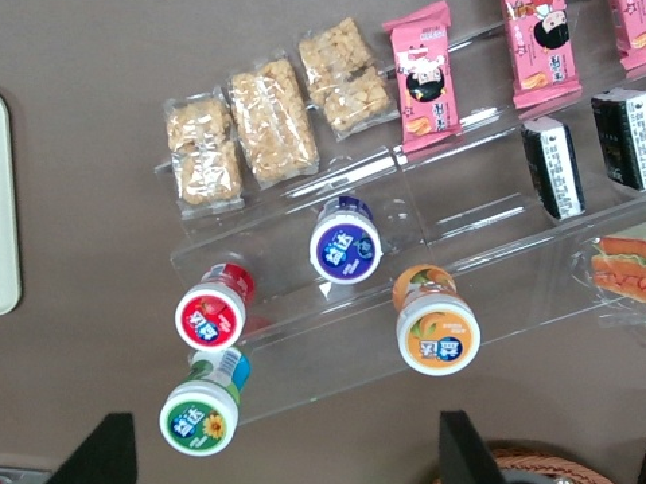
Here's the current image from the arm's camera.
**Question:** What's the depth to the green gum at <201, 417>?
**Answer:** 14.8 inches

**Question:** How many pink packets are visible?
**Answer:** Three pink packets are visible, one of them cut off by the edge.

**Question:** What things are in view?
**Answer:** There are small white bottles with colored labels, clear-wrapped snacks, pink packets, black packages, a wrapped sandwich, a clear plastic rack and part of a brown woven item.

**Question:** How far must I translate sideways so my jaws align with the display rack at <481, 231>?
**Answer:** Right by 6.9 inches

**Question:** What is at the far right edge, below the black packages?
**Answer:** It is a sandwich in clear wrapping.

